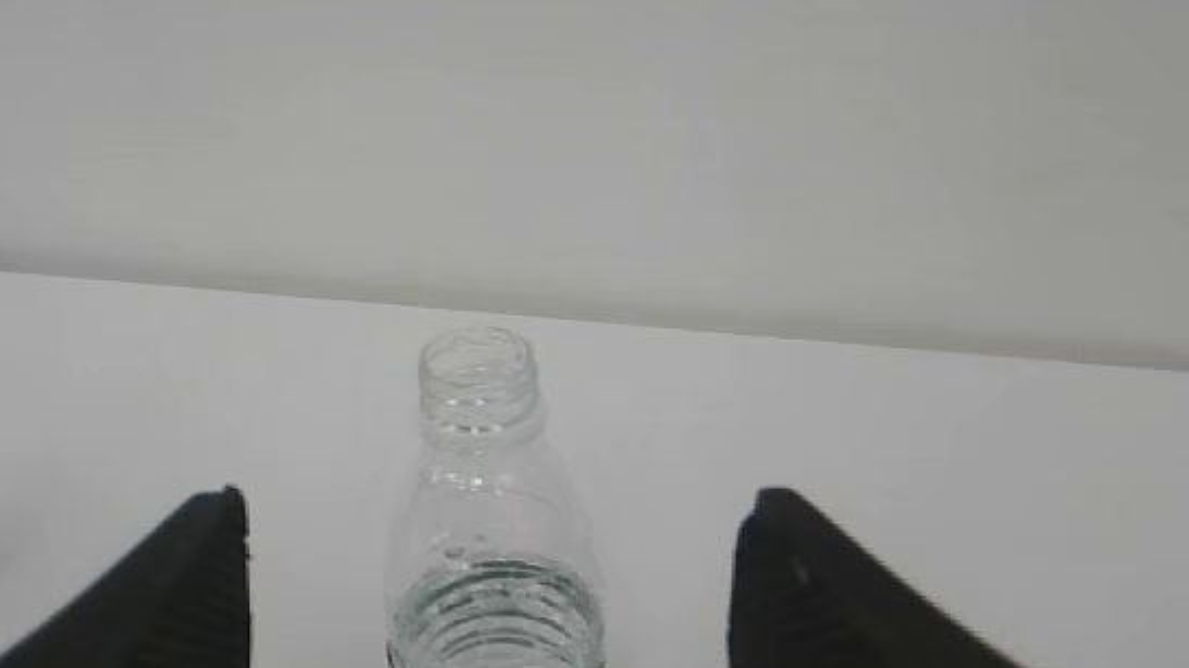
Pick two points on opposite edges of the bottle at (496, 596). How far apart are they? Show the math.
Actual span ≈ 5.8 cm
Edge pixels: (385, 599), (600, 595)
Span in the image = sqrt((600 - 385)^2 + (599 - 595)^2) = 215 px
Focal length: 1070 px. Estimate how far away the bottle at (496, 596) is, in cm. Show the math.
Distance = focal length * actual span / span in the image = 1070 * 5.8 / 215 = 28.9 cm
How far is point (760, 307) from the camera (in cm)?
56.1
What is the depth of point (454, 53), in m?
0.515
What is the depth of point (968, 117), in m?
0.473
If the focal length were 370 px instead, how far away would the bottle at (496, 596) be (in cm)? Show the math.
Distance = focal length * actual span / span in the image = 370 * 5.8 / 215 = 10.0 cm
